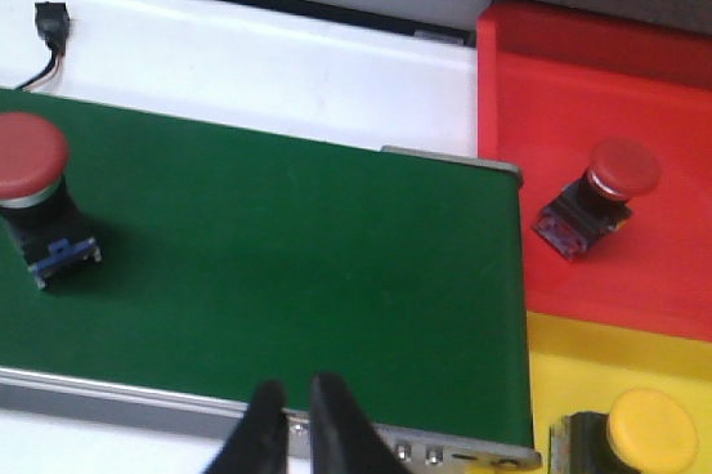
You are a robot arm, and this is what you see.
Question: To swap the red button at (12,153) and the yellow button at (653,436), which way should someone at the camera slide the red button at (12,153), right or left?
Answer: right

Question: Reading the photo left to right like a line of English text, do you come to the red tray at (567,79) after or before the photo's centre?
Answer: after

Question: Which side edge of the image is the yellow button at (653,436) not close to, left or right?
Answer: left

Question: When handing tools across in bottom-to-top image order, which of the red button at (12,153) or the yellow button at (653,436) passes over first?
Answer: the yellow button

